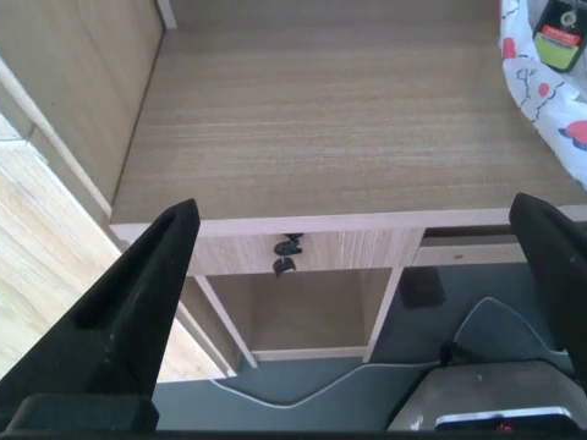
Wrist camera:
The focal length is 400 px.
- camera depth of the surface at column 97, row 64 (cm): 39.4
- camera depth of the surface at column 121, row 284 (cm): 9.7
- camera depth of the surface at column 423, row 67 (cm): 50.6
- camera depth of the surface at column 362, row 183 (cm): 40.5
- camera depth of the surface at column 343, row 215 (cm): 38.6
